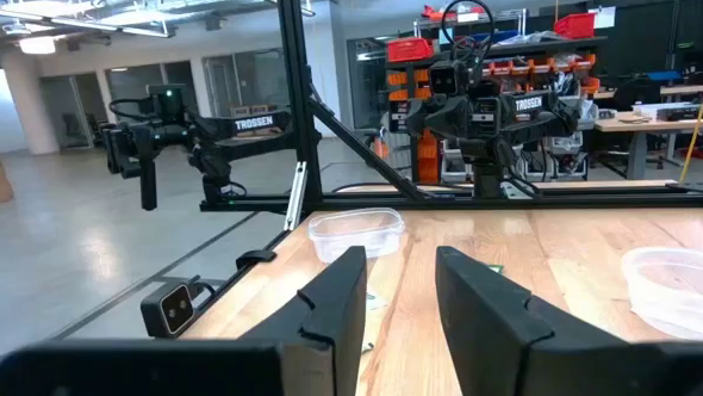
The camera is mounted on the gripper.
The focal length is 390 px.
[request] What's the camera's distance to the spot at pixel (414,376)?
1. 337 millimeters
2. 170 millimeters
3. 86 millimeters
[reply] 1
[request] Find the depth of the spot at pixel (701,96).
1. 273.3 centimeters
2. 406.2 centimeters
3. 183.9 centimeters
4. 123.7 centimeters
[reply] 1
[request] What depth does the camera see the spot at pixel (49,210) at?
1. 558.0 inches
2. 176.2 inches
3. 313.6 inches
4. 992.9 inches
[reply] 2
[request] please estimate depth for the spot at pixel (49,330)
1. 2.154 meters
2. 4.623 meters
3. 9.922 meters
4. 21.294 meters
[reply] 1
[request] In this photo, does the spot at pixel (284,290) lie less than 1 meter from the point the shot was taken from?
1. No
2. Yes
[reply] 2
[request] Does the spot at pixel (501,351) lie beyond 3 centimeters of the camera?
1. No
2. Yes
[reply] 2
